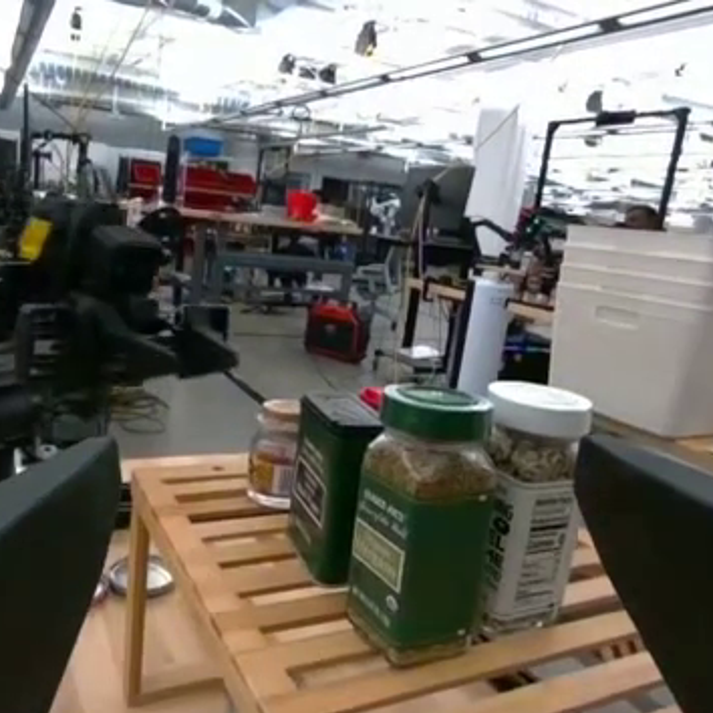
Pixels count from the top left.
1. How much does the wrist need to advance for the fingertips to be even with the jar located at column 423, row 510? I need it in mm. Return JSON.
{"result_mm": 117}
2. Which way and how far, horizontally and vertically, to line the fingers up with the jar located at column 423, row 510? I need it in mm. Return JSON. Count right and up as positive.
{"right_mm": 41, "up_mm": -84}
